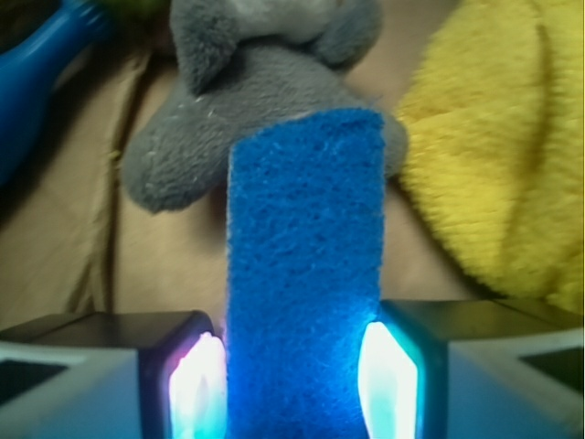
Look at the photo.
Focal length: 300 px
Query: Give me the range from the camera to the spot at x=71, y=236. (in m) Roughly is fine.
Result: About 0.08 metres from the camera.
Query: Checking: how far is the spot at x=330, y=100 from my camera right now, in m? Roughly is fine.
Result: About 0.06 metres from the camera.
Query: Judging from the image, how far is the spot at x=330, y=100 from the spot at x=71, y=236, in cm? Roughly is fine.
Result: The distance is about 8 centimetres.
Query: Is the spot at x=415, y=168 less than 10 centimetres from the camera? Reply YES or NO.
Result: YES
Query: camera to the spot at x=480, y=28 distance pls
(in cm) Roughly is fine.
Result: Somewhere near 6 centimetres.
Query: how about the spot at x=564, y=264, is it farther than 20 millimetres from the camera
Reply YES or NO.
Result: YES
